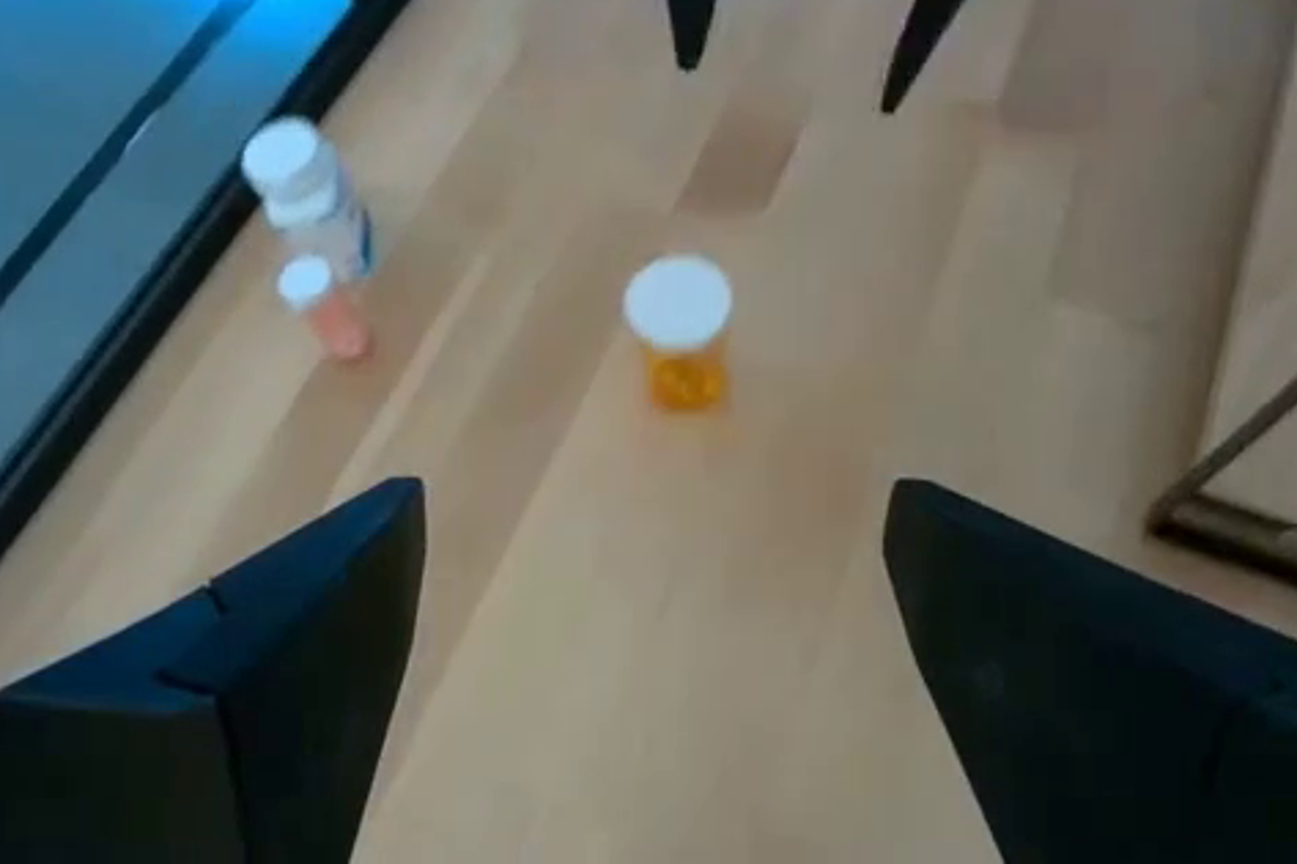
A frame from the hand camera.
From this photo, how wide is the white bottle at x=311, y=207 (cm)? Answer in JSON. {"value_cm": 5}
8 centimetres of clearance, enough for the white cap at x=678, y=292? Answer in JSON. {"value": true}
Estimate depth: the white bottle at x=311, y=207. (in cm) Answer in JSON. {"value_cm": 44}
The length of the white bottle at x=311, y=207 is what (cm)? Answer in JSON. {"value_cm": 9}
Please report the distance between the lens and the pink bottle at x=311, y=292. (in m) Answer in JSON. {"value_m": 0.42}
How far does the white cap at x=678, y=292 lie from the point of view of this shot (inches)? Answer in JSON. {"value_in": 15}
